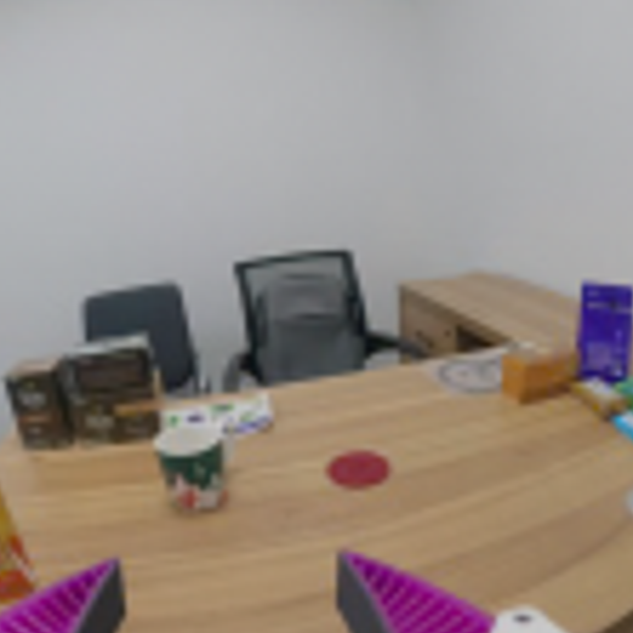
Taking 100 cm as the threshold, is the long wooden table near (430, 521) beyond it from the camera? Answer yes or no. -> no
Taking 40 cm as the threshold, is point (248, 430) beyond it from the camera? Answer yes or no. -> yes
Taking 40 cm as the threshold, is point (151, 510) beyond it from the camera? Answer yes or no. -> yes
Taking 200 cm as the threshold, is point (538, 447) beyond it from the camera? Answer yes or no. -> no
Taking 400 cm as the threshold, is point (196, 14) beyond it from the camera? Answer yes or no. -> no
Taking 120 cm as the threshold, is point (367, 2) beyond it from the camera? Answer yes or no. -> yes
